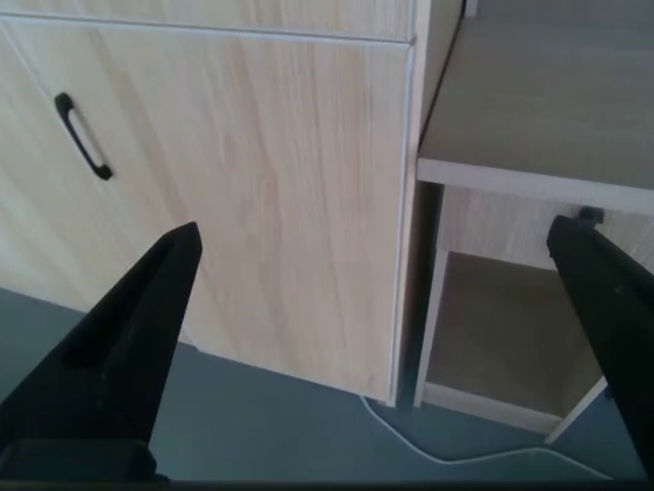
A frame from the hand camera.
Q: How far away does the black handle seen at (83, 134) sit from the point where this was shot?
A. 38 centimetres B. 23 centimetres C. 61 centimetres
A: C.
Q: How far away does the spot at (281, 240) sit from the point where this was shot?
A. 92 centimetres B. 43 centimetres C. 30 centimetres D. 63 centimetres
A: D.
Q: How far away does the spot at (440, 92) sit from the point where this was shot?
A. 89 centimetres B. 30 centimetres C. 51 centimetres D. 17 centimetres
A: C.
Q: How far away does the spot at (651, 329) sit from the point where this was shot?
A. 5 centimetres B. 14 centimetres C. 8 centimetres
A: C.
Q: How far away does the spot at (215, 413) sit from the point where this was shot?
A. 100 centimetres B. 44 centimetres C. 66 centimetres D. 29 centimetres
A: A.
